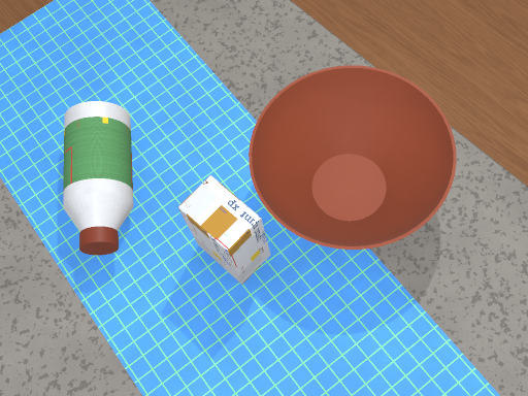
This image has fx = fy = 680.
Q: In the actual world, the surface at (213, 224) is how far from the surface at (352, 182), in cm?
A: 14.5 cm
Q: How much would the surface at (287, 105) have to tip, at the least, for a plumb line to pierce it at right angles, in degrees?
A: 62 deg
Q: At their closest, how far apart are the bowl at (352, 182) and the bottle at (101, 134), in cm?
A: 10.6 cm
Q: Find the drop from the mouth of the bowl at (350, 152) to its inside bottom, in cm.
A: 6.3 cm
